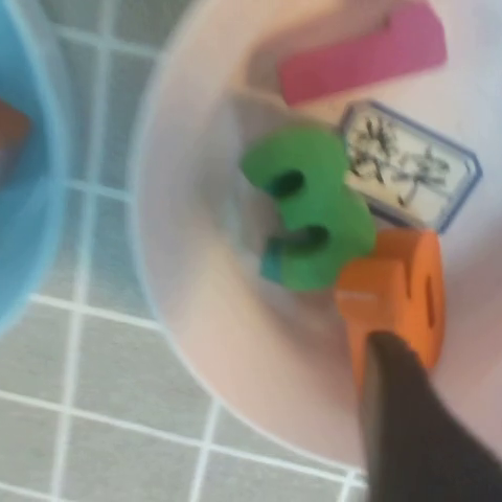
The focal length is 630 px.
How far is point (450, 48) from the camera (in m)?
0.155
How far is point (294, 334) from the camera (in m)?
0.183
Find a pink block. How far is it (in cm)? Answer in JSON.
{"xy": [363, 53], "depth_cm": 14.8}
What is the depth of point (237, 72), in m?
0.159
